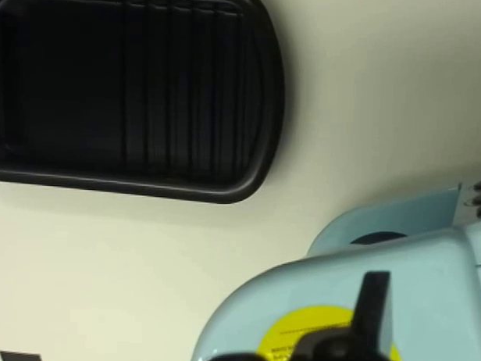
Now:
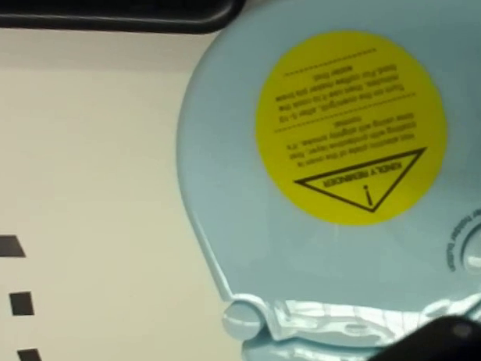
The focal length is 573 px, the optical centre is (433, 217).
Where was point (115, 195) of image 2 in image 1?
[132, 326]
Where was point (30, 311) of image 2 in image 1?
out of view
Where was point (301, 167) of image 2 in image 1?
out of view
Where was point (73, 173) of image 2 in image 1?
[98, 304]
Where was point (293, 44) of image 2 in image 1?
[289, 310]
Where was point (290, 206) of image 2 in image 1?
out of view
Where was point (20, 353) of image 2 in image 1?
out of view
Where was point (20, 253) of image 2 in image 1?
out of view
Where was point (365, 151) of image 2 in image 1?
out of view
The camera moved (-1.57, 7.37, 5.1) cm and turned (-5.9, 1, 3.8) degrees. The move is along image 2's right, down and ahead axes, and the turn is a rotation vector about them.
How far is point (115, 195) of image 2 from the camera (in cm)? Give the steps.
Same point in image 1: (132, 326)
Lens distortion: small
With the camera's turn undone = (132, 326) rotated by (5.9, -1, -3.8) degrees = (130, 286)
Parallax in y = 286 − 195 = 91 px
Pixels from centre = 286 − 217 = 69 px
Depth = (focal length × move down − pixels from centre × move ahead) ÷ parallax = (573 × 7.37 − 69 × 5.1) ÷ 91 = (4223.01 − 351.9) ÷ 91 = 3871.11 ÷ 91 = 42.5 cm
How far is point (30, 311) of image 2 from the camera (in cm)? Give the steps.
Same point in image 1: out of view, so can't triangulate
Depth by eye ≈ 45.4 cm
